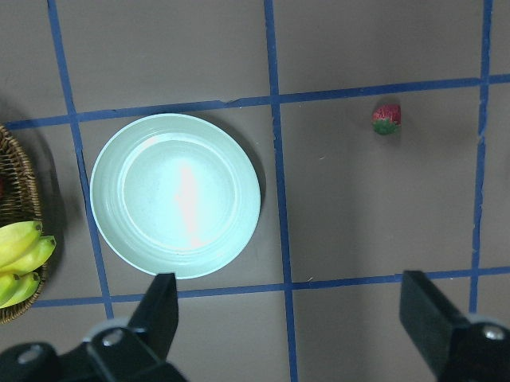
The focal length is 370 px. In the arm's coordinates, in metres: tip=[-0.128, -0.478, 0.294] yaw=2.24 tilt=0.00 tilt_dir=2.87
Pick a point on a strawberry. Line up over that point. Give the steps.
Strawberry: pixel (386, 118)
Going straight down, the gripper lands at: (275, 172)
Error right in the picture ≈ 0.121 m
Error up in the picture ≈ 0.063 m
Picture right, in the arm's axes = (cos(yaw), sin(yaw)) = (cos(2.24), sin(2.24)) = (-0.620, 0.784)
Picture up, in the arm's axes = (-sin(yaw), cos(yaw)) = (-0.784, -0.620)
Move = error right · picture right + error up · picture up = 0.121 · (-0.620, 0.784) + 0.063 · (-0.784, -0.620) = (-0.124, 0.056) m
New position = tip + move = (-0.128, -0.478) + (-0.124, 0.056) = (-0.252, -0.422) m
Length of the move = √((-0.124)² + 0.056²) = 0.136 m
Lined up before moving (within 0.02 m)? 0.136 ≥ 0.02, so no
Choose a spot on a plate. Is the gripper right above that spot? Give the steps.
Plate: pixel (176, 190)
Going straight down, the gripper lands at: (275, 172)
Error right in the picture ≈ -0.120 m
Error up in the picture ≈ -0.020 m
Picture right, in the arm's axes = (cos(yaw), sin(yaw)) = (cos(2.24), sin(2.24)) = (-0.620, 0.784)
Picture up, in the arm's axes = (-sin(yaw), cos(yaw)) = (-0.784, -0.620)
Move = error right · picture right + error up · picture up = -0.120 · (-0.620, 0.784) + (-0.020) · (-0.784, -0.620) = (0.090, -0.082) m
New position = tip + move = (-0.128, -0.478) + (0.090, -0.082) = (-0.038, -0.560) m
Length of the move = √(0.090² + (-0.082)²) = 0.122 m
Lined up (within 0.02 m)? 0.122 ≥ 0.02, so no
